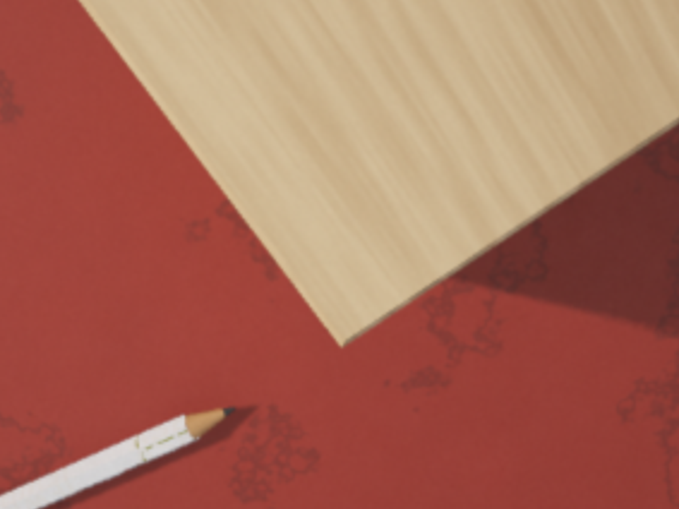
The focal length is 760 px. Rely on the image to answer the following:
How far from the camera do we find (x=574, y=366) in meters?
0.181

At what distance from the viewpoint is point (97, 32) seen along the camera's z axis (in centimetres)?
15.5

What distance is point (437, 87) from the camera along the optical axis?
0.101 meters

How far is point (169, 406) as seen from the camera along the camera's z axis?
6.94 inches

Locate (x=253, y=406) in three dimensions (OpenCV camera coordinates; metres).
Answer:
(-0.021, 0.037, 0.178)

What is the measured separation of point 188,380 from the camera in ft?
0.574

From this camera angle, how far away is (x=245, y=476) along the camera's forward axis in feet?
0.598

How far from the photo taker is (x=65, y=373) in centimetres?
17.2

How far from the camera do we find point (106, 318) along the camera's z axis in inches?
6.68
